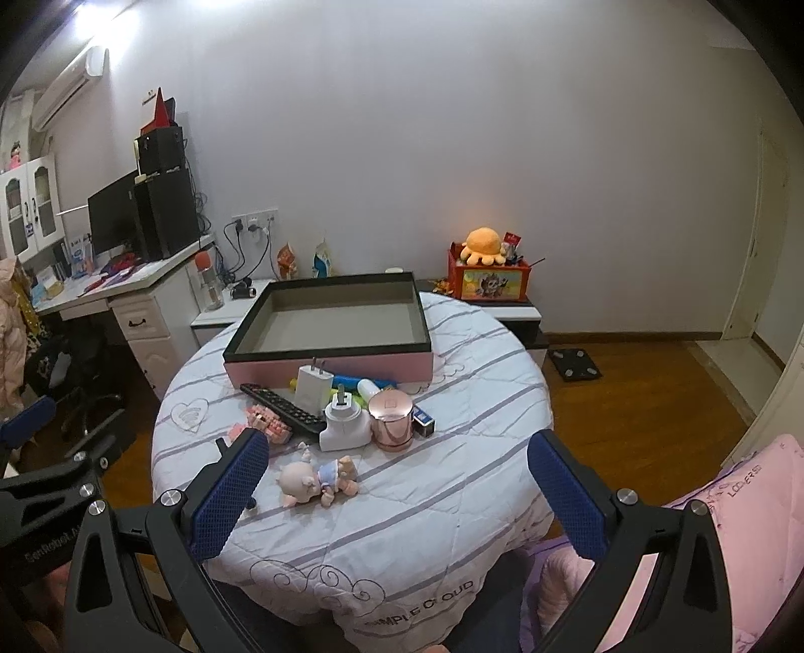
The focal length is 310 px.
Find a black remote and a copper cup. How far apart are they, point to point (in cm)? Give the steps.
Black remote: pixel (300, 420), depth ≈ 32.3 cm
Copper cup: pixel (389, 407), depth ≈ 31.0 cm
Difference in the image plane ≈ 10.1 cm
Depth difference = 32.3 - 31.0 = 1.3 cm
Distance = √(difference in the image plane² + depth difference²) = √(10.1² + 1.3²) = 10.2 cm
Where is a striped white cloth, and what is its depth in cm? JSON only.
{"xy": [397, 558], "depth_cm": 22.0}
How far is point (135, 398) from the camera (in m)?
1.361
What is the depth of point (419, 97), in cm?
98.3
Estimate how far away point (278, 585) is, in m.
0.201
